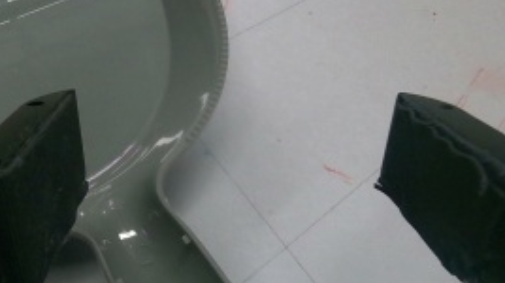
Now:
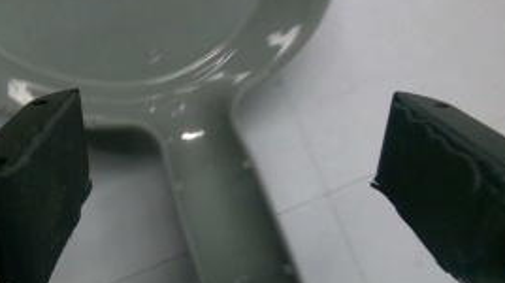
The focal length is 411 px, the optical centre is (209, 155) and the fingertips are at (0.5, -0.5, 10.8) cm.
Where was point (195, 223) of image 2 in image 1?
out of view
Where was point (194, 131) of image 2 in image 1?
[128, 231]
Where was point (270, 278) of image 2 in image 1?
out of view
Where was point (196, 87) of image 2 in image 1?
[122, 178]
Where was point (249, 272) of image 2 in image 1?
out of view
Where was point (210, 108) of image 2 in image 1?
[138, 196]
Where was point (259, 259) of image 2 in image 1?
out of view
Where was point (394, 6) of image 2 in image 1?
[294, 58]
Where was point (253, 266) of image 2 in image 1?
out of view
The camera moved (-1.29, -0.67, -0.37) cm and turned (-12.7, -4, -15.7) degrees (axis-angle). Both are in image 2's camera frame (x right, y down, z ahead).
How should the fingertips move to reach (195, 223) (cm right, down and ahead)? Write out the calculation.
Same point in image 1: out of view, so can't triangulate
Estimated depth ~ 13.2 cm
Right of the camera = (x - centre x) * depth / focal length = (195 - 209) * 13.2 / 411 = -0.4 cm
Down from the camera = (y - centre y) * depth / focal length = (223 - 155) * 13.2 / 411 = 2.2 cm
Offset = (right, down, depth) - fingertips = (-0.4, 2.2, 13.2) - (0.5, -0.5, 10.8) = (-0.9, 2.7, 2.4) cm
Is that point where the fingertips would close? no
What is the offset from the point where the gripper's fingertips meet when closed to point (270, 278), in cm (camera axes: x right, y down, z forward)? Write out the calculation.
Same point in image 1: out of view, so can't triangulate
Estimated depth ~ 12.8 cm
Right of the camera = (x - centre x) * depth / focal length = (270 - 209) * 12.8 / 411 = 1.9 cm
Down from the camera = (y - centre y) * depth / focal length = (278 - 155) * 12.8 / 411 = 3.8 cm
Offset = (right, down, depth) - fingertips = (1.9, 3.8, 12.8) - (0.5, -0.5, 10.8) = (1.4, 4.3, 2.0) cm
Is that point where the fingertips would close? no
